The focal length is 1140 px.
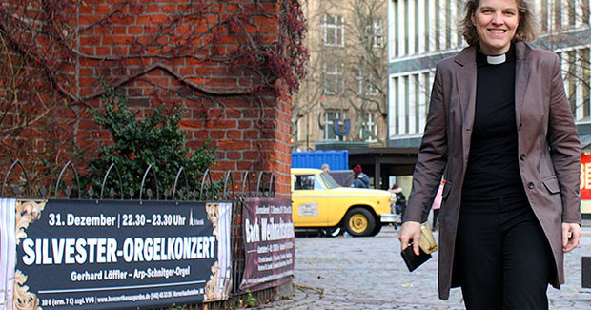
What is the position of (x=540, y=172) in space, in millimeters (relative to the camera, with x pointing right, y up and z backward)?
(985, -69, -4606)

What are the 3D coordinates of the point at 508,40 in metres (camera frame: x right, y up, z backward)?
(0.89, 0.48, -4.78)

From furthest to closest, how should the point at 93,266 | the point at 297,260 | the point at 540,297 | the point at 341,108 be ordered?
the point at 341,108, the point at 297,260, the point at 93,266, the point at 540,297

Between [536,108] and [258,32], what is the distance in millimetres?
7403

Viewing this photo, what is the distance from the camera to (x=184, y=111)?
11.7 m

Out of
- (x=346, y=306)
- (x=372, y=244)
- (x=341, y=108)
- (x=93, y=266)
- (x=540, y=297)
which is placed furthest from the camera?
(x=341, y=108)

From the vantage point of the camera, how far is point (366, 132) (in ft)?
248

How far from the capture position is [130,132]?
1045 cm

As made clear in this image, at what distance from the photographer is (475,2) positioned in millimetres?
4875

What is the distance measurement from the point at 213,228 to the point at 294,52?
2821 mm

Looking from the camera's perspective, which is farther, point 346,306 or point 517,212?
point 346,306

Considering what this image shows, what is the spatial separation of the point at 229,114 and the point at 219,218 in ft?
5.92

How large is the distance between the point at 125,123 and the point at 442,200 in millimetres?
6215

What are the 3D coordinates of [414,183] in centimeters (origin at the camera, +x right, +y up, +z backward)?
(50, -12, -483)

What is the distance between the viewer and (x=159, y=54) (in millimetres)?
11910

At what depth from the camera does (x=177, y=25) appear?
11920 mm

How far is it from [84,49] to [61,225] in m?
3.62

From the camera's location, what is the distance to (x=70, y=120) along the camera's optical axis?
11876 millimetres

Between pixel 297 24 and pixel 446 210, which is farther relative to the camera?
pixel 297 24

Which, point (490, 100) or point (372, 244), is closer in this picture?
point (490, 100)

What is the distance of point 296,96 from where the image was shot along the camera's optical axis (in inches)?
2396

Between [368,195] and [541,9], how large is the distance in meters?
20.3

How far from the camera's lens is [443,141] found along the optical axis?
4876mm
